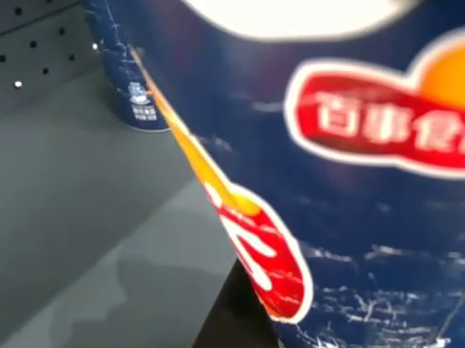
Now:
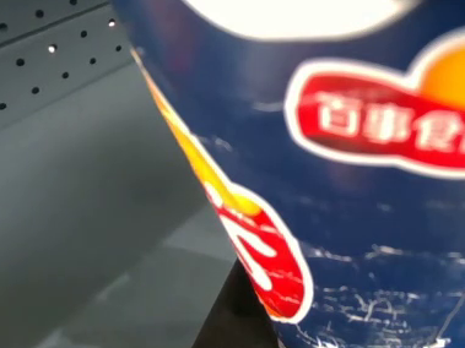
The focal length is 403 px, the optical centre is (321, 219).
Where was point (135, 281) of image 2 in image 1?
[99, 287]
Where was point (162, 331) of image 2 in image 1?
[128, 334]
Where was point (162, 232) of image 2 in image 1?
[126, 237]
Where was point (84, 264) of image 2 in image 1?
[46, 273]
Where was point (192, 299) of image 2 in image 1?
[157, 301]
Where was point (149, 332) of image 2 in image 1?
[114, 336]
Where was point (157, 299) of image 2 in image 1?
[122, 303]
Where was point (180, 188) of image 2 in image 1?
[143, 193]
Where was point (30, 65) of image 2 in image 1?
out of view
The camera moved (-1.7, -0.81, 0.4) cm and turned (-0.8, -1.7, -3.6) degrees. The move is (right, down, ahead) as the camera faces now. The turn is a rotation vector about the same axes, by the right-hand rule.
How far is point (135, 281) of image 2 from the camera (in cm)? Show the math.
Match in image 1: (99, 287)
Lens distortion: small
Without the rotation = (99, 287) rotated by (0.8, 1.7, 3.6) degrees = (111, 267)
Shift in x = 111 - 135 = -24 px
Pixels from centre = 111 - 321 = -210 px
Depth = (focal length * move right - pixels from centre * move ahead) / shift = (403 * (-1.7) - (-210) * 0.4) / (-24) = (-685.1 - (-84)) / (-24) = -601.1 / (-24) = 25.0 cm
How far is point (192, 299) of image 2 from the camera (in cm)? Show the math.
Match in image 1: (157, 301)
Lens distortion: small
Without the rotation = (157, 301) rotated by (0.8, 1.7, 3.6) degrees = (167, 284)
Shift in x = 167 - 192 = -25 px
Pixels from centre = 167 - 321 = -154 px
Depth = (focal length * move right - pixels from centre * move ahead) / shift = (403 * (-1.7) - (-154) * 0.4) / (-25) = (-685.1 - (-61.6)) / (-25) = -623.5 / (-25) = 24.9 cm
